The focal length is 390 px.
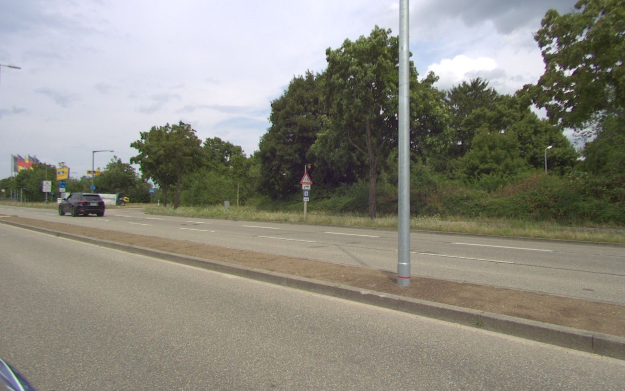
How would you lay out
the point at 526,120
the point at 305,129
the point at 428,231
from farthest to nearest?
the point at 526,120, the point at 305,129, the point at 428,231

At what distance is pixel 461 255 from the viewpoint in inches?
396

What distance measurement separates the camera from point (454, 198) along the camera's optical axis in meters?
24.8

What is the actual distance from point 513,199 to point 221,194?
33.9m

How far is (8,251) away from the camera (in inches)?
453

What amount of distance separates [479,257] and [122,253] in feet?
30.0

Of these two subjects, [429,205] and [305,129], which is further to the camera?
[305,129]

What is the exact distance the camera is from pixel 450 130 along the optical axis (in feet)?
67.8

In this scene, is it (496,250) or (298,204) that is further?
(298,204)

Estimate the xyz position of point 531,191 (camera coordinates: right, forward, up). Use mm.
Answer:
(12342, 21636, 221)

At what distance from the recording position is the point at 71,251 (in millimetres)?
11141

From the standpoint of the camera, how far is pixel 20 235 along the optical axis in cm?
1620

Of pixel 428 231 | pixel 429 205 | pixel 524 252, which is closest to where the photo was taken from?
pixel 524 252

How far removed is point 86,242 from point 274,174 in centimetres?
2226

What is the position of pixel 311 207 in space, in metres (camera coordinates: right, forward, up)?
(-0.03, 32.98, -1.01)

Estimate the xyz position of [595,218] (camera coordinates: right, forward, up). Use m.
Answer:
(14.05, 18.98, -1.10)

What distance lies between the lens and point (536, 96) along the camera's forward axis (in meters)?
17.2

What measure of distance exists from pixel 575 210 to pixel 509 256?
13.2 metres

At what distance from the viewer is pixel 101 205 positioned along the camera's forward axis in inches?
1136

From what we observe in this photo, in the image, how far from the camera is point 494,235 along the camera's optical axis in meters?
15.7

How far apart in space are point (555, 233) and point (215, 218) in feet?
74.4

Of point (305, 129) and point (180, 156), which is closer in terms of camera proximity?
point (305, 129)

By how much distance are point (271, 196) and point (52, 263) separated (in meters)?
28.6
